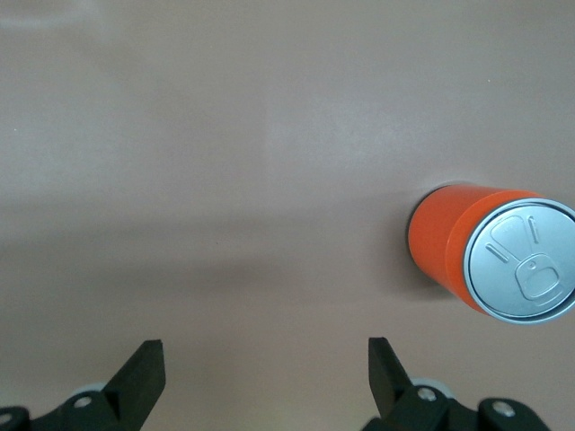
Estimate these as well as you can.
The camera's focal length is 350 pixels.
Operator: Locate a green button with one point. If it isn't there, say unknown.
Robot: unknown
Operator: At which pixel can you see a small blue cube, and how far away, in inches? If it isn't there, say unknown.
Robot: unknown
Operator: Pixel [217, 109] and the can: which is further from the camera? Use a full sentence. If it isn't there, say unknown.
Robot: Between the can and pixel [217, 109], the one that lies farther from the camera is pixel [217, 109].
